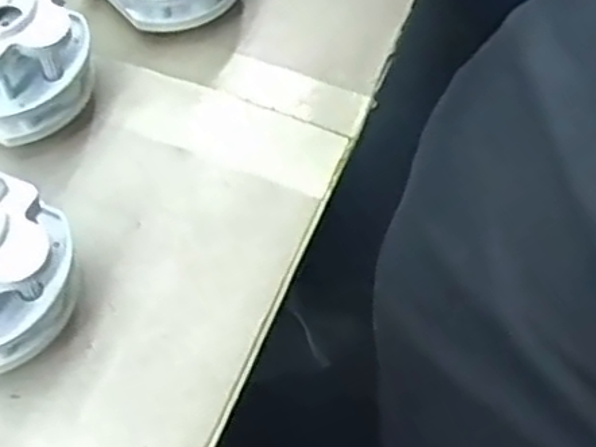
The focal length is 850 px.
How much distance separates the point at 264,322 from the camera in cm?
28.9

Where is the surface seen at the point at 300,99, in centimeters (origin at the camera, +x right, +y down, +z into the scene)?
(0.1, -5.0, 34.3)

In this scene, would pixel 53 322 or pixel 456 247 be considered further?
pixel 456 247

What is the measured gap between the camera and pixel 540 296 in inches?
10.31

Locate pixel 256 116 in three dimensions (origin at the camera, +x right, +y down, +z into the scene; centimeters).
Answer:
(-1.6, -4.2, 33.7)

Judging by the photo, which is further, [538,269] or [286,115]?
[286,115]

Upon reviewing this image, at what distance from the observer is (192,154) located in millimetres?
326

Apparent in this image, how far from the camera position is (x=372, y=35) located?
0.365 metres

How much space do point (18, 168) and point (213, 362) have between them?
0.355ft

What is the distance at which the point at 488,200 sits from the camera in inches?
11.34

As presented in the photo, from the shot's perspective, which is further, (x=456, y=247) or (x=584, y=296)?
(x=456, y=247)

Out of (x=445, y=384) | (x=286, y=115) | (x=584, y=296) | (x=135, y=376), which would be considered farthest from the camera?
(x=286, y=115)

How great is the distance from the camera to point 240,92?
1.125 ft

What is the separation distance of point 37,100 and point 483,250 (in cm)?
16.5

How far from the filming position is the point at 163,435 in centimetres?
26.8

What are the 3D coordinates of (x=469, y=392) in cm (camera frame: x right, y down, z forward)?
(5.8, 5.7, 29.3)

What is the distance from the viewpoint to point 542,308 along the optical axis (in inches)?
10.27

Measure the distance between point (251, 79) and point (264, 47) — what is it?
0.019 meters

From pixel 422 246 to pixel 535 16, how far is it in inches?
3.72

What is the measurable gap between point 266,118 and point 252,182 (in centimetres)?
3.2

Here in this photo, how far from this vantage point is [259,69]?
13.82 inches

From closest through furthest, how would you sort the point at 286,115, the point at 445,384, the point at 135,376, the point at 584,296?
1. the point at 584,296
2. the point at 135,376
3. the point at 445,384
4. the point at 286,115

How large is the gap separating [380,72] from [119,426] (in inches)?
6.93
